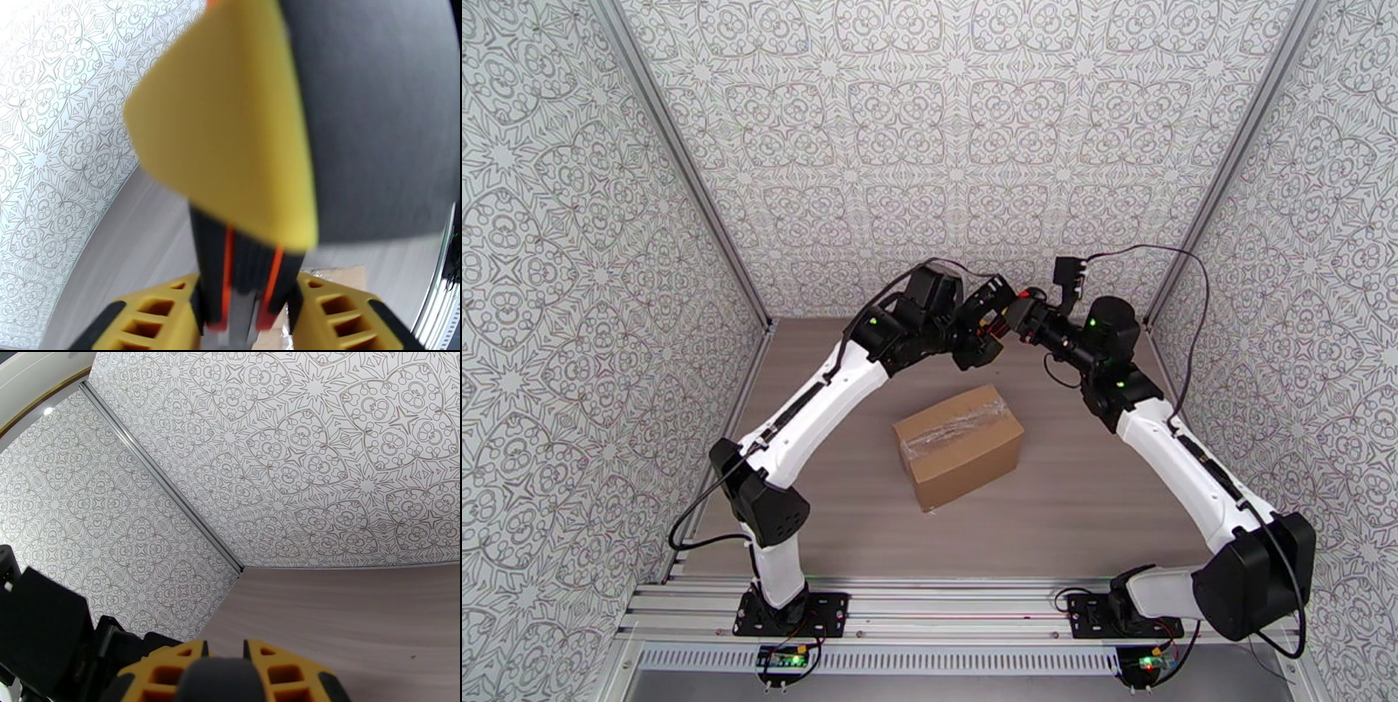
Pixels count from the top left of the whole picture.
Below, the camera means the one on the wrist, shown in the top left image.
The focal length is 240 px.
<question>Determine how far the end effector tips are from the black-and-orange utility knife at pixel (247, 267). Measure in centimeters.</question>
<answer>3.1</answer>
